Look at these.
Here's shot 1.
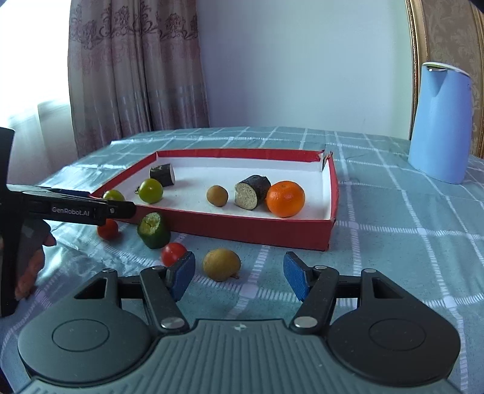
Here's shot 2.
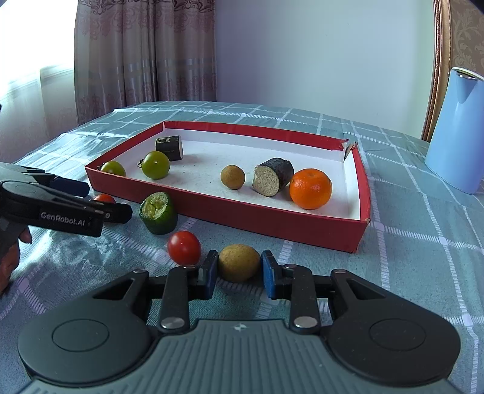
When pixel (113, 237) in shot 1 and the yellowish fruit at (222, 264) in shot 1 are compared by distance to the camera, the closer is the yellowish fruit at (222, 264) in shot 1.
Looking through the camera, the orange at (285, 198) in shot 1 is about 240 mm away.
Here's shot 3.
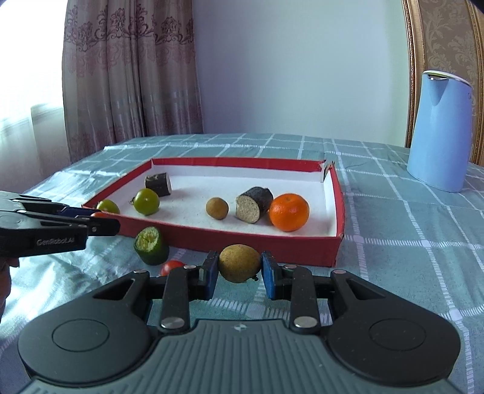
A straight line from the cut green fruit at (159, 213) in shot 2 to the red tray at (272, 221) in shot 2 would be 93 mm long.
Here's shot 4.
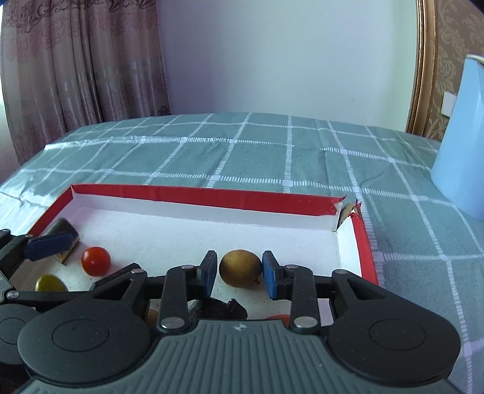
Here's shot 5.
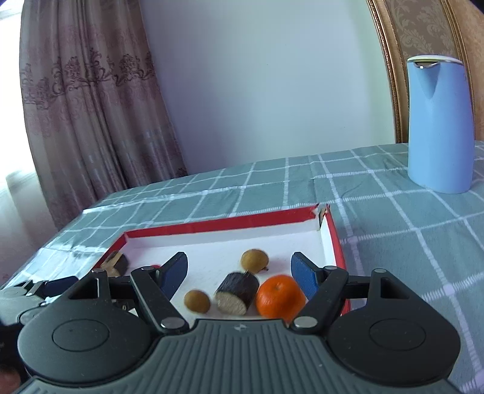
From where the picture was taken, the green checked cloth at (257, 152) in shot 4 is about 338 mm away.
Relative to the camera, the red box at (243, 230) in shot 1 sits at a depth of 212 mm.
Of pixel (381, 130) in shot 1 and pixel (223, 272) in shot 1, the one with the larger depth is pixel (381, 130) in shot 1.
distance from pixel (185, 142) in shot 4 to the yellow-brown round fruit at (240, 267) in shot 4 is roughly 298 mm
